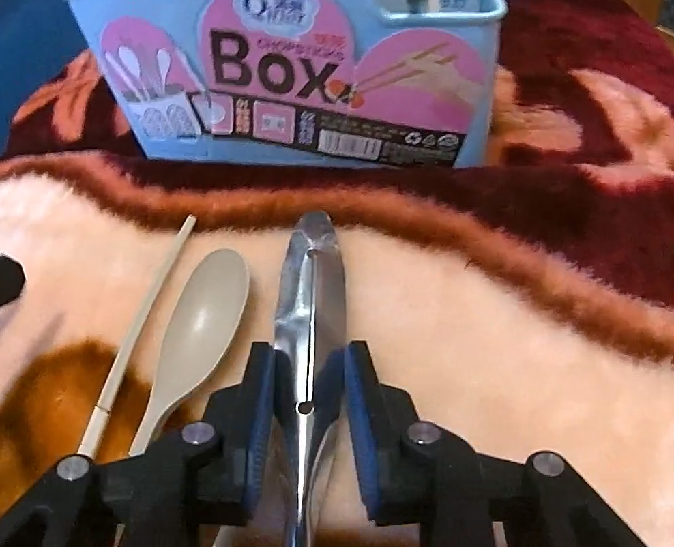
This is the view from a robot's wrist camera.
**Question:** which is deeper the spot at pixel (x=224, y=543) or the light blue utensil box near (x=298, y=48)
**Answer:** light blue utensil box near (x=298, y=48)

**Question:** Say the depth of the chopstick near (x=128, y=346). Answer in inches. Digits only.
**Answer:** 5.6

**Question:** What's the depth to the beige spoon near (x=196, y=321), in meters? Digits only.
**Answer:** 0.138

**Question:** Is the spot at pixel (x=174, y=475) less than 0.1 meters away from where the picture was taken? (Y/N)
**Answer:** Y

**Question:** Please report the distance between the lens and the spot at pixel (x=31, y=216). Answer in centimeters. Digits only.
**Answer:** 19.7

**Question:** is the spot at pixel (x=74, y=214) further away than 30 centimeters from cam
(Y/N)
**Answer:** N

